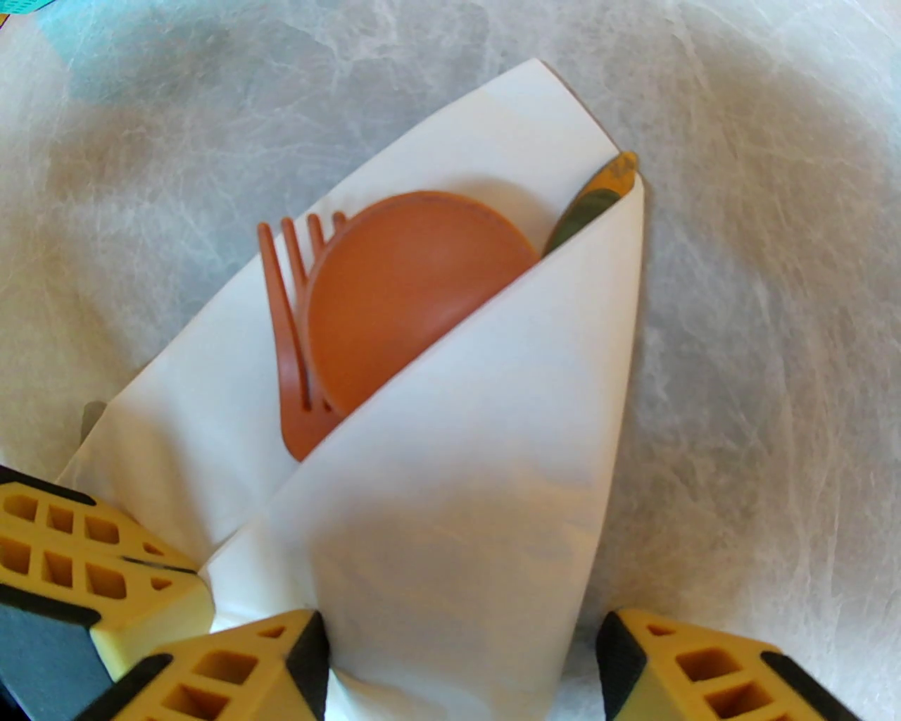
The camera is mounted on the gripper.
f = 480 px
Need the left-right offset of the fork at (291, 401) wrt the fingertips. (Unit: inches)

left 1.4

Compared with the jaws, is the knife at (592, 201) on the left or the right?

right

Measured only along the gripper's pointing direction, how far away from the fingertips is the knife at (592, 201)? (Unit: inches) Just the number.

1.2

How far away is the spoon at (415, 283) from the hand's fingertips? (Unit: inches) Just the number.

2.7

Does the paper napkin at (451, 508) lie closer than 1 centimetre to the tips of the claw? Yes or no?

no

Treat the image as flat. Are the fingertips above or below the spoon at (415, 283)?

below

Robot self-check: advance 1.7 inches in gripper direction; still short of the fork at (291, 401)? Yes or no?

no

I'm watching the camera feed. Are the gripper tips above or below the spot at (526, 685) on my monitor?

above

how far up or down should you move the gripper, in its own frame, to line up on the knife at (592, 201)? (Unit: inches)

up 3.1

